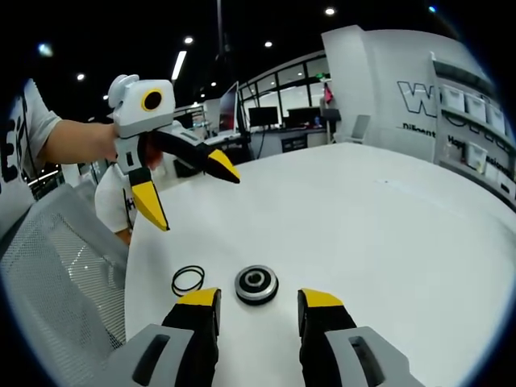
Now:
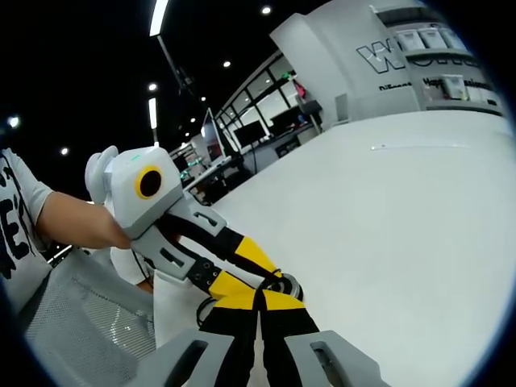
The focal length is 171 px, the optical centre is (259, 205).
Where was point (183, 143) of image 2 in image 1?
[195, 103]
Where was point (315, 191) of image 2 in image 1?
[312, 198]
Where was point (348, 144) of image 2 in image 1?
[355, 166]
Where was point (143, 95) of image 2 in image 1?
[177, 46]
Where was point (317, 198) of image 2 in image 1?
[312, 206]
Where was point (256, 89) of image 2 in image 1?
[286, 77]
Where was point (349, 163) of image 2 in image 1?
[351, 184]
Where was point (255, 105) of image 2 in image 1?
[278, 91]
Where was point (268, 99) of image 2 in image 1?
[292, 90]
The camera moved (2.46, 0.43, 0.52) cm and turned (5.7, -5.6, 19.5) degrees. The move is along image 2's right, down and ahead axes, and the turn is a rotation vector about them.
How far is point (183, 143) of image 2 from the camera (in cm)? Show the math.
Match in image 1: (195, 103)
Lens distortion: too large to triangulate
Estimated depth ~ 433.8 cm
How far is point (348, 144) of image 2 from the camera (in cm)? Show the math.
Match in image 1: (355, 166)
Lens distortion: too large to triangulate
Estimated depth ~ 46.9 cm
